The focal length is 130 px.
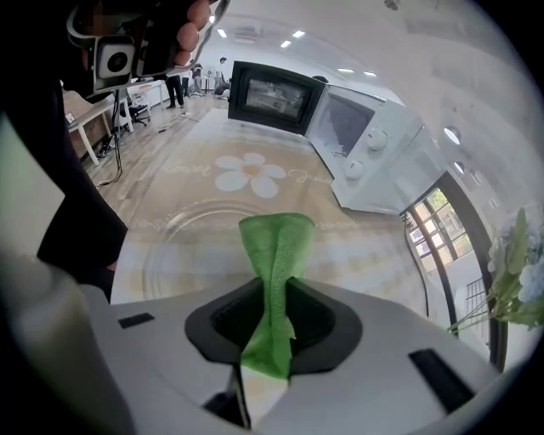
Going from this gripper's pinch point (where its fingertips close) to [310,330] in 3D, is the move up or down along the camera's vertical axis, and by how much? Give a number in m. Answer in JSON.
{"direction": "down", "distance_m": 0.024}

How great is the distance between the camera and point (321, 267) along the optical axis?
202mm

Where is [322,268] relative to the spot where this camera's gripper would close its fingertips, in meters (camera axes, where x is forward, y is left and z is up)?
(0.095, -0.086, -0.036)

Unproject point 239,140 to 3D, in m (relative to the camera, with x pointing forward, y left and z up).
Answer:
(0.377, 0.119, 0.248)

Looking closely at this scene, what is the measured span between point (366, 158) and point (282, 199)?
0.191 meters

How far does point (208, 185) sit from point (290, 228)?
207 millimetres

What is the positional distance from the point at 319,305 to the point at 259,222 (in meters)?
0.085

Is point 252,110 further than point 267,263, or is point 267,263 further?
point 252,110

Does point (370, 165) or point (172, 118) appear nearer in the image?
point (370, 165)

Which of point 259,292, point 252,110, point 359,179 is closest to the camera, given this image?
point 259,292

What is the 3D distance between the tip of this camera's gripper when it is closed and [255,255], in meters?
0.022

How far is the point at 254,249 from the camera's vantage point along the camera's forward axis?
0.113 meters

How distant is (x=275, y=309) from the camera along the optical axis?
0.095 meters

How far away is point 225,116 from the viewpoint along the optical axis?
1.617 feet

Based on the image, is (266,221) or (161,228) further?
(161,228)

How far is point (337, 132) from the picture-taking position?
19.58 inches

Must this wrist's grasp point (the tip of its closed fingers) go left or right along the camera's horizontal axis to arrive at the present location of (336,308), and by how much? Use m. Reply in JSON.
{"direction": "right", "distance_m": 0.040}

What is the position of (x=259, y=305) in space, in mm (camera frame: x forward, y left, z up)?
(90, 13, -71)

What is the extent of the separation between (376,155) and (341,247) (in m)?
0.188

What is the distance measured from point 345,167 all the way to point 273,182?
0.165 metres

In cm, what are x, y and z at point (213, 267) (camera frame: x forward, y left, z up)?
(16.0, 8.5, -7.0)

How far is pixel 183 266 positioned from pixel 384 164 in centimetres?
36.0

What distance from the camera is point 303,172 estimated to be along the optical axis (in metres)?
0.353

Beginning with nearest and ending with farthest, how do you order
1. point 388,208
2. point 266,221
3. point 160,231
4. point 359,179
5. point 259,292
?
1. point 259,292
2. point 266,221
3. point 160,231
4. point 359,179
5. point 388,208

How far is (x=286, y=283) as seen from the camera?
0.318 ft

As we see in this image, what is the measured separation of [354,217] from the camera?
0.986ft

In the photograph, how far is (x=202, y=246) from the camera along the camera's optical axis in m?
0.171
